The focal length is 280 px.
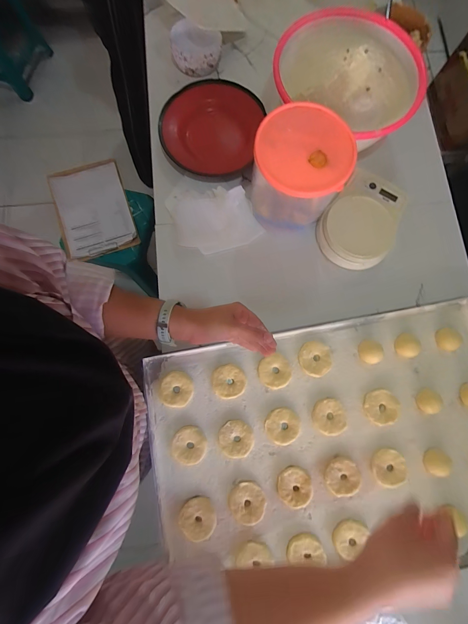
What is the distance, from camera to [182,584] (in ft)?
0.94

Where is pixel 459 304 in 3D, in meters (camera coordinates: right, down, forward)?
(0.417, -0.014, 0.509)

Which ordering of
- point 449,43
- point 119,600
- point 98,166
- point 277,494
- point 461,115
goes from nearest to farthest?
point 119,600 < point 277,494 < point 98,166 < point 461,115 < point 449,43

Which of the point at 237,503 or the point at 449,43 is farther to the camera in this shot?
the point at 449,43

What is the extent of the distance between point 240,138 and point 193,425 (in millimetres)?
568

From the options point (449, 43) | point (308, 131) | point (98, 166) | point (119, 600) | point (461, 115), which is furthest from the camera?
point (449, 43)

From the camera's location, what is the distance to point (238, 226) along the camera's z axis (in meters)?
0.51

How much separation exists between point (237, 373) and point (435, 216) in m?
0.51

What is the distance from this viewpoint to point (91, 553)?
0.20 meters

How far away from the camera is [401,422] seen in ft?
1.57

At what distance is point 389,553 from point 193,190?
0.60m

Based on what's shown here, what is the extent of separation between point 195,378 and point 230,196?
338 millimetres

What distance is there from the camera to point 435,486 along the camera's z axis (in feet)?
1.49

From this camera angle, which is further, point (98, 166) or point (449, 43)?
point (449, 43)

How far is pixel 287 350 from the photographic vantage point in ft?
1.63

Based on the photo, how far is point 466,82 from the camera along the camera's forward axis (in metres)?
1.20

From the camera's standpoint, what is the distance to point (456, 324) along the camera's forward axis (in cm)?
50.3

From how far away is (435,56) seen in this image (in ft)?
4.82

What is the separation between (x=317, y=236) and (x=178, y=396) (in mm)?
384

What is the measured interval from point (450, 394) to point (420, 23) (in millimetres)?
719

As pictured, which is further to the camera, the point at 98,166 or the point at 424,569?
the point at 98,166

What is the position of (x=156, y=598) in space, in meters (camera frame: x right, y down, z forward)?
(-0.074, 0.274, 0.264)

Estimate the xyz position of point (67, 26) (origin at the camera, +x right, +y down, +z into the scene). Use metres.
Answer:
(-0.942, -1.612, 1.556)
